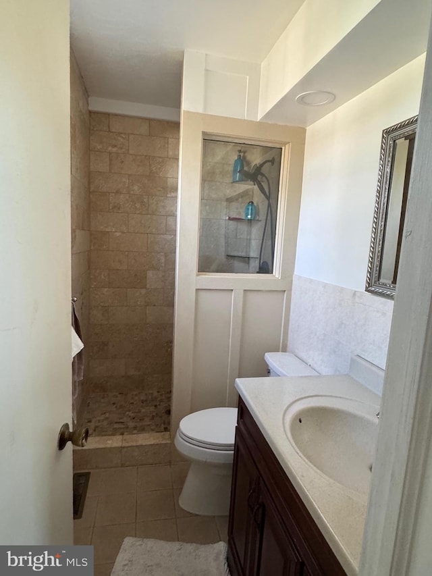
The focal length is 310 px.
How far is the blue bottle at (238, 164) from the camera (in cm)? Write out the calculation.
Edge pixels: (239, 150), (237, 182)
Physical size ≈ 22.3 cm
Size in pixels = √((239 - 237)² + (182 - 150)²) = 32 px
Depth = focal length · physical size / size in pixels = 310 · 22.3 / 32 = 216.0 cm
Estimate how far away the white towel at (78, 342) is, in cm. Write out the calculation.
Edge pixels: (73, 327), (73, 359)
Physical size ≈ 13.8 cm
Size in pixels = 359 - 327 = 32 px
Depth = focal length · physical size / size in pixels = 310 · 13.8 / 32 = 133.7 cm
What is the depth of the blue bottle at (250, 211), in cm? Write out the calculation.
Edge pixels: (250, 200), (250, 220)
Physical size ≈ 13.7 cm
Size in pixels = 220 - 200 = 20 px
Depth = focal length · physical size / size in pixels = 310 · 13.7 / 20 = 212.3 cm
